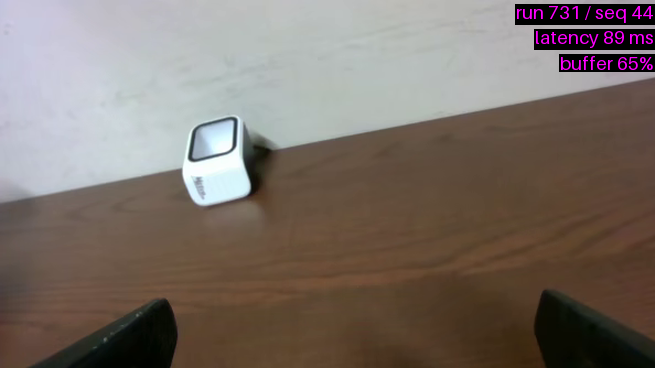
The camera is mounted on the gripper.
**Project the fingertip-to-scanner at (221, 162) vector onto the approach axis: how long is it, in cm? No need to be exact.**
38 centimetres.

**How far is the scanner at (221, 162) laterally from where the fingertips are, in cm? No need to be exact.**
17 centimetres left.

